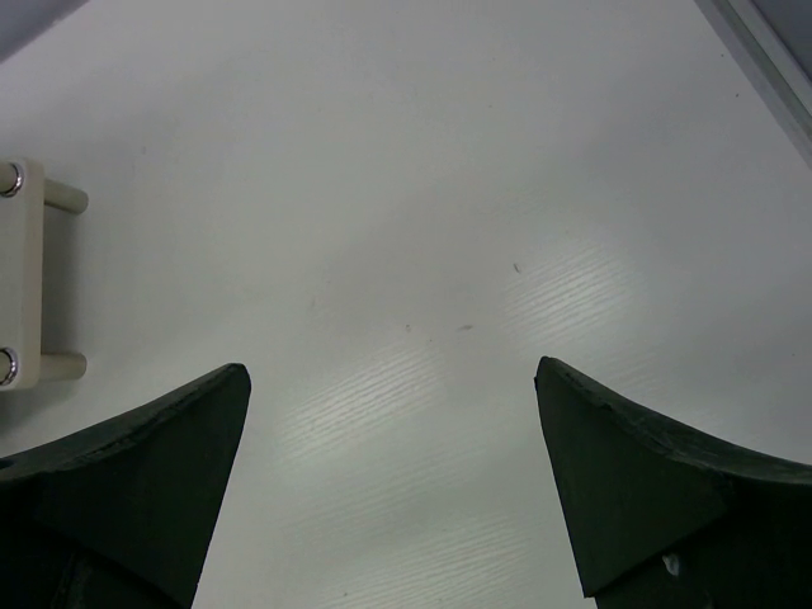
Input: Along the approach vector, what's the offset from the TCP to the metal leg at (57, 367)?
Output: 16cm
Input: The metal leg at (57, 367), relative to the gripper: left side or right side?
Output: left
